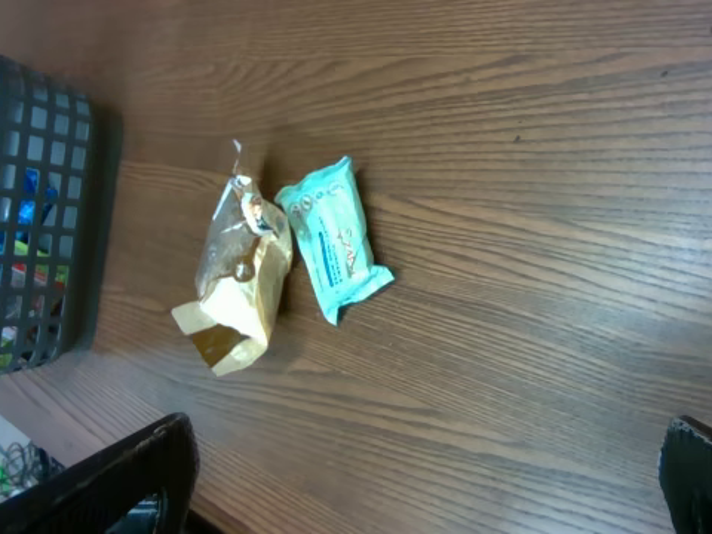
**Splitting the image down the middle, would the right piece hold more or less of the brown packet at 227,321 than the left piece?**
Less.

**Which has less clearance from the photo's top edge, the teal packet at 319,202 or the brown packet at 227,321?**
The teal packet.

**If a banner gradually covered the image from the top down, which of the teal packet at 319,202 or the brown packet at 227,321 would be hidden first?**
The teal packet.

